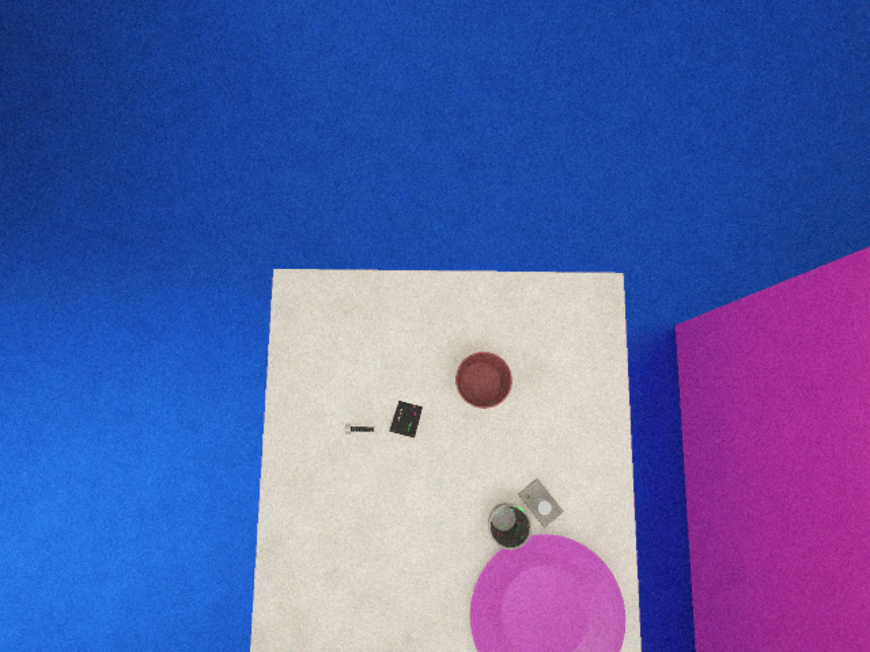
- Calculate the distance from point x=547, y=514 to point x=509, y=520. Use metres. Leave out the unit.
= 0.08
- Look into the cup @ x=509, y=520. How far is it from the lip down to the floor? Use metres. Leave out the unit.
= 0.08
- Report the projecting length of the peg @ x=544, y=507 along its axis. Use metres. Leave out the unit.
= 0.04
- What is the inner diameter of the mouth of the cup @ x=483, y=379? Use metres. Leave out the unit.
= 0.09
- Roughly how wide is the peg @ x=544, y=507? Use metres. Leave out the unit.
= 0.02
